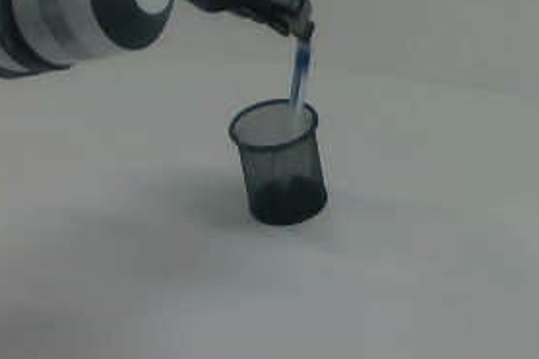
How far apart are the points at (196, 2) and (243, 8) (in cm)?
5.1
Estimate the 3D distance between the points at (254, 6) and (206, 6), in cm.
5.6
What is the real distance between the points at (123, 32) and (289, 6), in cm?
21.6
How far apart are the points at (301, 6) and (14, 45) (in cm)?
27.3
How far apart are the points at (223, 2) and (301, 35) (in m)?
0.127
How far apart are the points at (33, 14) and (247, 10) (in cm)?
24.1
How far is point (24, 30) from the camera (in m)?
0.892
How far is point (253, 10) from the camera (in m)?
1.077
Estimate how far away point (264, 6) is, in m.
1.069
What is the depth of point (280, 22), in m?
1.105
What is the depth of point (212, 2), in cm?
103.2
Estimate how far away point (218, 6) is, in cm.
103.9
